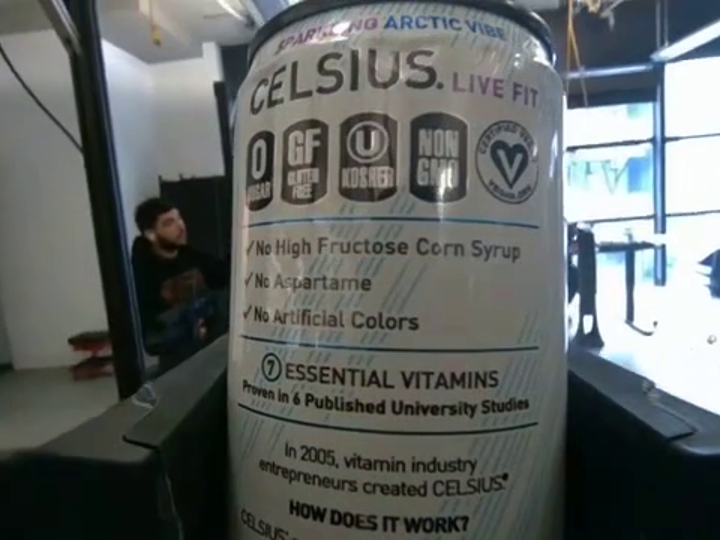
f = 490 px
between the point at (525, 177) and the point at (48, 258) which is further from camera the point at (48, 258)
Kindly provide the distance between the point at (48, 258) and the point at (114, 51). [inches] about 78.7 inches
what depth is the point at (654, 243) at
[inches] about 171.2 inches
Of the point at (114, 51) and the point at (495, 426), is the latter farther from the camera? no
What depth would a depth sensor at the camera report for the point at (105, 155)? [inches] about 21.9 inches
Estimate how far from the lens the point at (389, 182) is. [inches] about 2.6 inches
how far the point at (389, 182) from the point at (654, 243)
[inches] about 197.3 inches
